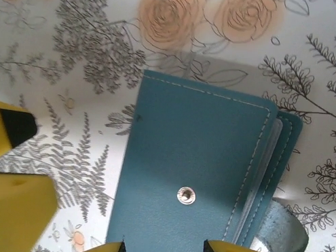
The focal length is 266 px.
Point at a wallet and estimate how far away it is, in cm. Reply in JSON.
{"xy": [197, 186], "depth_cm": 12.3}
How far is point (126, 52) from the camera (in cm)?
16.0
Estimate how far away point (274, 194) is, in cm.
12.8
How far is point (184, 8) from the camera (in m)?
0.139
